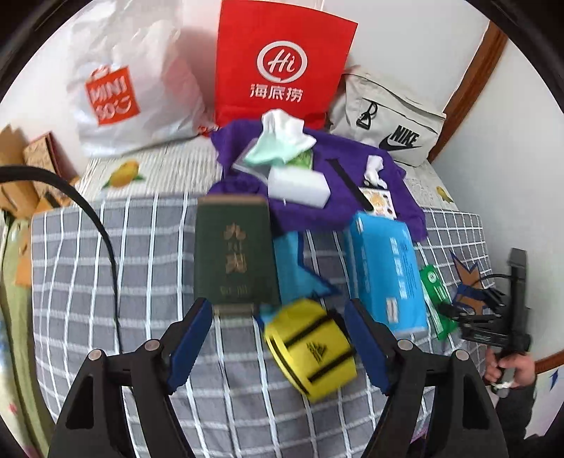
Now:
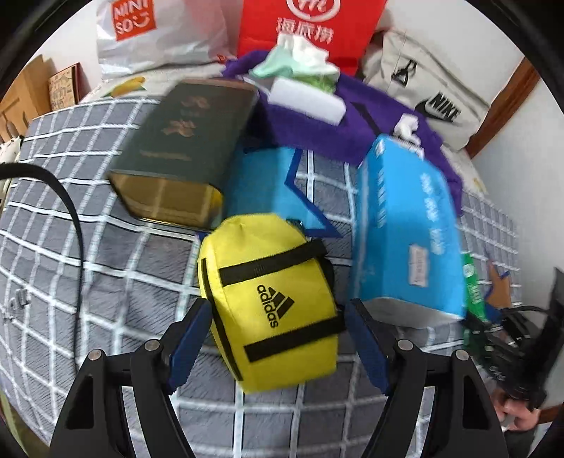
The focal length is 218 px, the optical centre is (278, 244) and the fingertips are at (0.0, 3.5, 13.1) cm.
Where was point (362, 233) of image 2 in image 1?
[355, 289]
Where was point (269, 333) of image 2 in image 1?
[317, 367]
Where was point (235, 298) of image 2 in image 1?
[295, 354]
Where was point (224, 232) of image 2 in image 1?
[278, 319]
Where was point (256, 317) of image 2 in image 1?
[308, 361]
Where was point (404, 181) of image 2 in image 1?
[379, 250]
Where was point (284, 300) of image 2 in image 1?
[322, 347]
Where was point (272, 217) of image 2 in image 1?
[302, 303]
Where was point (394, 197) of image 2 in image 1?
[373, 265]
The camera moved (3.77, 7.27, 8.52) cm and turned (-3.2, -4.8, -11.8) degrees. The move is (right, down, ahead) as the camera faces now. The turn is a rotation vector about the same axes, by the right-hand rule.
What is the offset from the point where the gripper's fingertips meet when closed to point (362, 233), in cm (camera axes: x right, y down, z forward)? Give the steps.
In image 1: (355, 289)
Lens distortion: too large to triangulate
Estimated depth ≈ 16.4 cm
Right of the camera ≈ 6.7 cm
Down from the camera ≈ -0.9 cm
From the fingertips = (right, down, depth) − fingertips = (6.7, -0.9, 16.4) − (0.0, 3.5, 13.1) = (6.7, -4.4, 3.3) cm
Would the fingertips close on that exact spot? no
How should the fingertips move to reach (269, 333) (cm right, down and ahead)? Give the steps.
In image 1: (317, 367)
Lens distortion: too large to triangulate
Estimated depth ≈ 11.3 cm
Right of the camera ≈ -0.5 cm
Down from the camera ≈ 4.9 cm
From the fingertips = (right, down, depth) − fingertips = (-0.5, 4.9, 11.3) − (0.0, 3.5, 13.1) = (-0.5, 1.4, -1.8) cm
Would the fingertips close on that exact spot? yes
